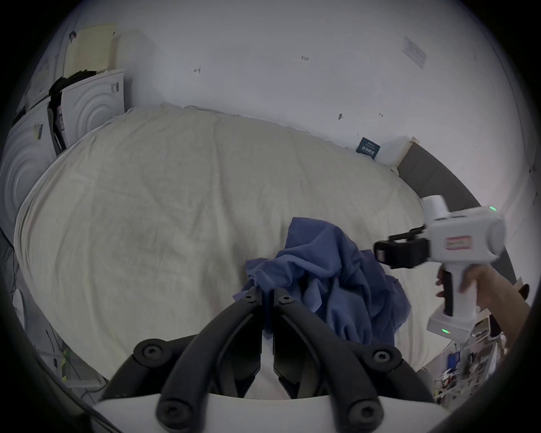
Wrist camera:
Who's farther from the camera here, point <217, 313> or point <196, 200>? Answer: Point <196, 200>, I'd say.
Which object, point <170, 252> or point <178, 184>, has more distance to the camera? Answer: Point <178, 184> lies farther out.
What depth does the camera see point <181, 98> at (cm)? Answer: Close to 78.7 cm.
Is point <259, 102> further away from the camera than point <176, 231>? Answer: Yes
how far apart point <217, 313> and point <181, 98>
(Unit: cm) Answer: Around 124.2 cm.
